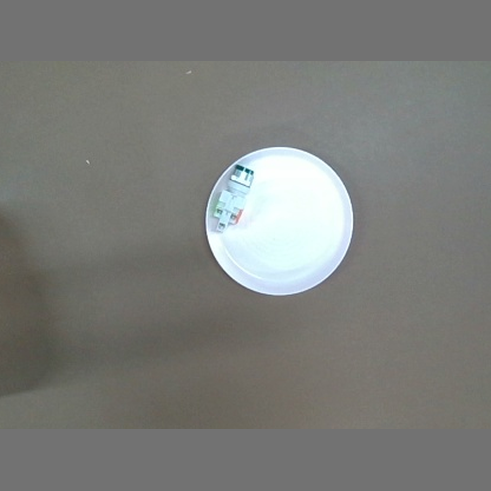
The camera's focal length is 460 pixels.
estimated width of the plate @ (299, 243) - 185 mm.
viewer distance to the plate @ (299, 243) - 591 mm.
